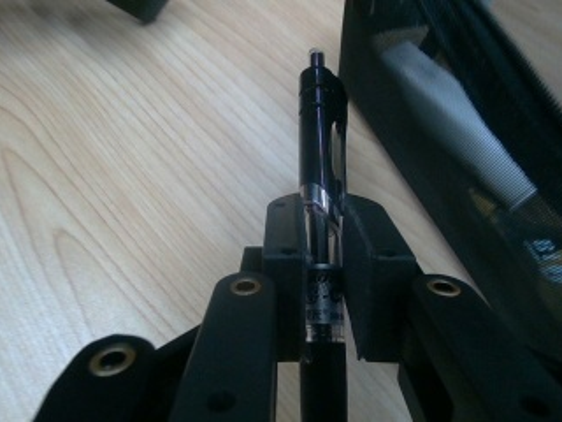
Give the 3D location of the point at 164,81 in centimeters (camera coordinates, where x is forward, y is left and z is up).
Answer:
(18.6, 5.7, 6.3)

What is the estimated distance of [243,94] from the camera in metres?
0.184

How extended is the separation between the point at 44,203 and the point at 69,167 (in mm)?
18

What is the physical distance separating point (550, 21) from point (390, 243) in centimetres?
23.2

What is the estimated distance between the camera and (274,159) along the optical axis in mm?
168

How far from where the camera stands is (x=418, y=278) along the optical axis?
75 millimetres

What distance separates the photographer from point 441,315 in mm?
64

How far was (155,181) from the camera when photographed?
0.524 feet

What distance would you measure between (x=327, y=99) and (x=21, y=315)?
0.437 feet

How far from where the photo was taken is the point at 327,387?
88mm

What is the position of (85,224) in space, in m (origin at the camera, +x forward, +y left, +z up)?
(0.149, 0.076, -0.005)

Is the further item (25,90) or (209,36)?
(209,36)

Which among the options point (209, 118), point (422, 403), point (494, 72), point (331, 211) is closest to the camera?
point (422, 403)

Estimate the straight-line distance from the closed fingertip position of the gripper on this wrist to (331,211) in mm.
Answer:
10

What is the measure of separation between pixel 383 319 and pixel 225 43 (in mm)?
173

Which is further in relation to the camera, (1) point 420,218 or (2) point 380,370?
(1) point 420,218

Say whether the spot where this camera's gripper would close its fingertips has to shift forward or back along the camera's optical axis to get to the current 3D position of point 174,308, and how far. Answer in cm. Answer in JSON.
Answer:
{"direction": "forward", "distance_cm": 2.4}

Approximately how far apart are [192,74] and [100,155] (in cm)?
6.0

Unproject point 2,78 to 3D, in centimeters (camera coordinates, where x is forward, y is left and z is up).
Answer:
(18.1, 13.3, 6.3)

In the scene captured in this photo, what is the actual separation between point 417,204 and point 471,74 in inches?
2.64

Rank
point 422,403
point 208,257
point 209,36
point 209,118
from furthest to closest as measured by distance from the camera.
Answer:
point 209,36
point 209,118
point 208,257
point 422,403

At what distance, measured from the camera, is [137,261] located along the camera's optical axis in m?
0.144

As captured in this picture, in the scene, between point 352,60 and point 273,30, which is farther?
point 273,30

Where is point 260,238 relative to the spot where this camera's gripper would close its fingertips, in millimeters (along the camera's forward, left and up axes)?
(38, 18, -4)

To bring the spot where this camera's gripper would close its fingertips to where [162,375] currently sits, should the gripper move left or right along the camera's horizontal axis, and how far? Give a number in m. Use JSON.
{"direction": "left", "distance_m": 0.029}

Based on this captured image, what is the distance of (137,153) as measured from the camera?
16.6 centimetres

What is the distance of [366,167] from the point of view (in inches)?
6.62
